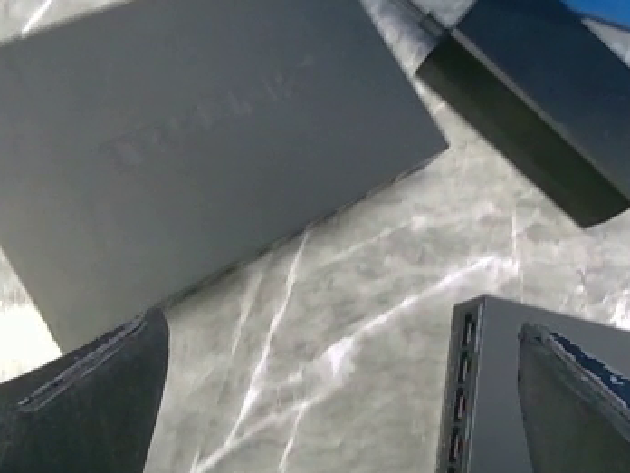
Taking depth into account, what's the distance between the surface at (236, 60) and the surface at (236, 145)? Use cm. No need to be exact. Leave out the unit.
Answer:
3
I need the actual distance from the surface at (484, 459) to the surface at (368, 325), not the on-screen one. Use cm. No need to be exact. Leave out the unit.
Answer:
7
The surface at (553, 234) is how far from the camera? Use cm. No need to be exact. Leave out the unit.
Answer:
31
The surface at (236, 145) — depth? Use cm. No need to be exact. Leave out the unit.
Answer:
25
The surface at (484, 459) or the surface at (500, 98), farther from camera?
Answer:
surface at (500, 98)
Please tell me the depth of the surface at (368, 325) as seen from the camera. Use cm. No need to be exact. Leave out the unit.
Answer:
27
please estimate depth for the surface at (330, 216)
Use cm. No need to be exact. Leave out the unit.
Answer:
28
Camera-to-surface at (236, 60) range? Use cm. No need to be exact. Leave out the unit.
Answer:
26
